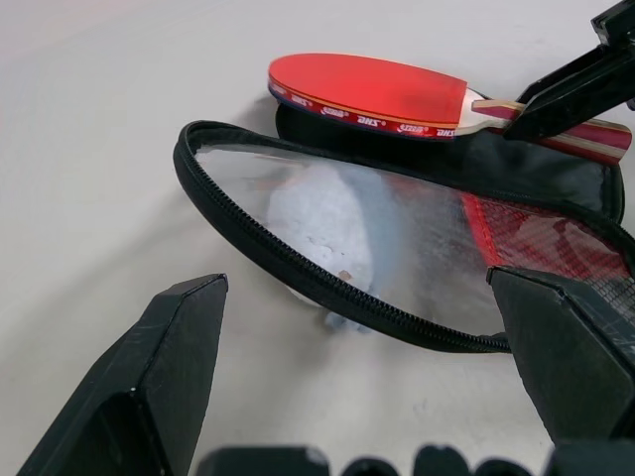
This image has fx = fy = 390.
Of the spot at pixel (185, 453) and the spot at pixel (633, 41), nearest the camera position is the spot at pixel (185, 453).
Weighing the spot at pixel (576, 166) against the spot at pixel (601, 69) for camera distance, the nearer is the spot at pixel (601, 69).
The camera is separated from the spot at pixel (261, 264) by 11.2 centimeters.
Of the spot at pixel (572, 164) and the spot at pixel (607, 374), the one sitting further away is the spot at pixel (572, 164).
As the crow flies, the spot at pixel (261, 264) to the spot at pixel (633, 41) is 21.1 centimeters.
